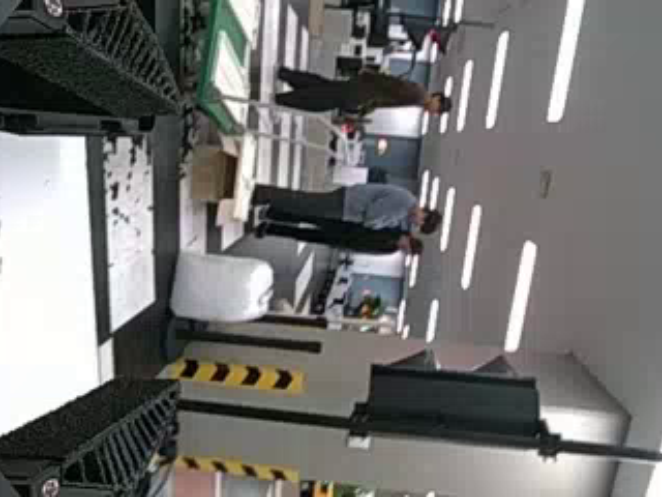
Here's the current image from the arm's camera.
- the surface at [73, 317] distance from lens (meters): 0.56
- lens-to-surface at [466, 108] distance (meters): 8.22
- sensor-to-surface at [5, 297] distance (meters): 0.46
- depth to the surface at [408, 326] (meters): 11.87
